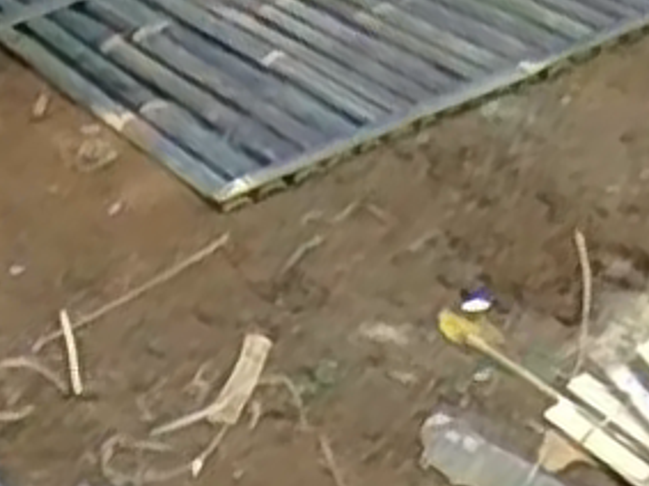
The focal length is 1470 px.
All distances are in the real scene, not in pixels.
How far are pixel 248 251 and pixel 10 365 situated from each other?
32.9 centimetres

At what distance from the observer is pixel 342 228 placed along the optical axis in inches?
63.25

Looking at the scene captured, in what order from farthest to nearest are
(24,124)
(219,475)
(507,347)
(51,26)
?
(51,26), (24,124), (507,347), (219,475)

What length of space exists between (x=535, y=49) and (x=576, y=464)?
830mm

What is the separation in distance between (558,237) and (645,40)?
0.530m

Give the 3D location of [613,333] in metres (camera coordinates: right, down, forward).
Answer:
(0.273, 0.085, 1.392)

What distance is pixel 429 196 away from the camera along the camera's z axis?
1.649 meters

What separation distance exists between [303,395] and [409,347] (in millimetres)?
115

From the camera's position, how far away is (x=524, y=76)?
187.0 centimetres

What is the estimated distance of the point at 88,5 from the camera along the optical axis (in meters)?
2.263

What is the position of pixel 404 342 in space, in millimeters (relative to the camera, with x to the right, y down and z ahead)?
(77, 96, 1416)

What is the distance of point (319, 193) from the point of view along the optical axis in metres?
1.687

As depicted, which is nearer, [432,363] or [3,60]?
[432,363]

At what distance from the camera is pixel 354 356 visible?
141.2 centimetres

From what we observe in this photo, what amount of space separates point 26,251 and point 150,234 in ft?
0.458

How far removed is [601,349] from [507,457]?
0.517ft

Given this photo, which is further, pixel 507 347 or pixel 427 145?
pixel 427 145

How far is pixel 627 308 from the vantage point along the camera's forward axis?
1441mm

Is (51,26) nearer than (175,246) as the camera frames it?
No

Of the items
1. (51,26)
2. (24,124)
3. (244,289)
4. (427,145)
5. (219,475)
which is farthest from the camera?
(51,26)

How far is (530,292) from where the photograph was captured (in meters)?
1.457

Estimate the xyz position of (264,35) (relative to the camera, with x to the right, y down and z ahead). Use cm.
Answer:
(-8.5, -29.6, 208.7)

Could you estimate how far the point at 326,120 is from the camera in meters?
1.837
